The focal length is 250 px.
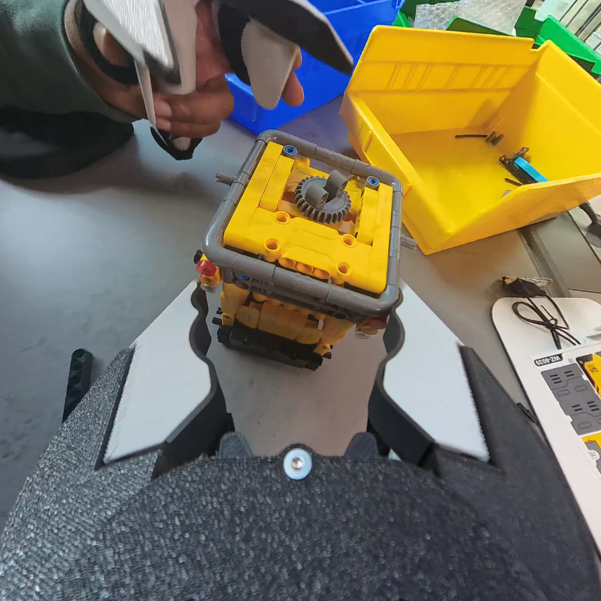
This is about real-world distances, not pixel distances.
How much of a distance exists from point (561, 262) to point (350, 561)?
0.429m

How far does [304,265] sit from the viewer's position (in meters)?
0.104

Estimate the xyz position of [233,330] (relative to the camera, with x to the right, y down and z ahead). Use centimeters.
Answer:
(-4.2, 1.9, 15.8)

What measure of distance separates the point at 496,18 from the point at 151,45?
19.54 inches

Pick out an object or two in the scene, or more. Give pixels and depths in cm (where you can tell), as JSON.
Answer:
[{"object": "model", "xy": [302, 247], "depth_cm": 10.4}, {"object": "blue bin", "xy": [323, 68]}, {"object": "black beam", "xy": [76, 377], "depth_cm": 15.5}, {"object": "sticker sheet", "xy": [569, 390], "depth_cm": 21.9}]

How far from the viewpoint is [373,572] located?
0.039 meters

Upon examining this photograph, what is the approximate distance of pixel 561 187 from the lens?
20.8 centimetres

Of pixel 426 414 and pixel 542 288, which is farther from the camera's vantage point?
pixel 542 288

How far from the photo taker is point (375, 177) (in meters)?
0.136

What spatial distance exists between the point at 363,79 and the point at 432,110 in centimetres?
13.2

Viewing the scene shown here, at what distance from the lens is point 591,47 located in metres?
3.320

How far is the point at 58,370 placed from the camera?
15.9cm

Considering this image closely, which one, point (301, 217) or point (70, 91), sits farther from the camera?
point (70, 91)

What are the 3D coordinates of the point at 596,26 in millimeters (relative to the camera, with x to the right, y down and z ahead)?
(3837, -3545, 3266)

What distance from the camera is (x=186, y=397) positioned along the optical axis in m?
0.069

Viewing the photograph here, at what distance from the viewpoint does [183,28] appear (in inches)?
6.07

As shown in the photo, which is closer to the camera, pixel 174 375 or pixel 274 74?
pixel 174 375

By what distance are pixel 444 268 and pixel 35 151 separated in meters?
0.388
